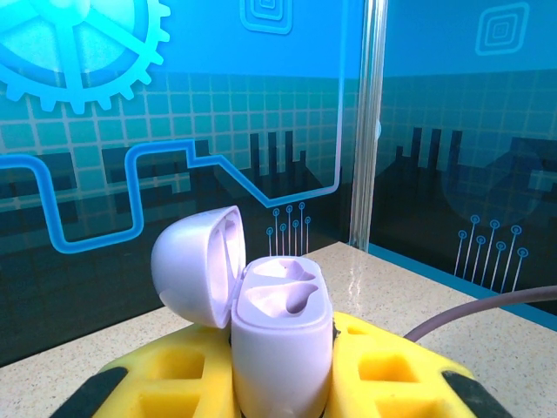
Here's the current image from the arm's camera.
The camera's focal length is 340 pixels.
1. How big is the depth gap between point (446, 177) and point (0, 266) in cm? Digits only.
24.9
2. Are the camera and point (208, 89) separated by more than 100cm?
no
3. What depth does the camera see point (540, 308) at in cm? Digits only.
61.0
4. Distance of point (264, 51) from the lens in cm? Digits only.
62.7
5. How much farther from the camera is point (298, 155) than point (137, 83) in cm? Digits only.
22.7
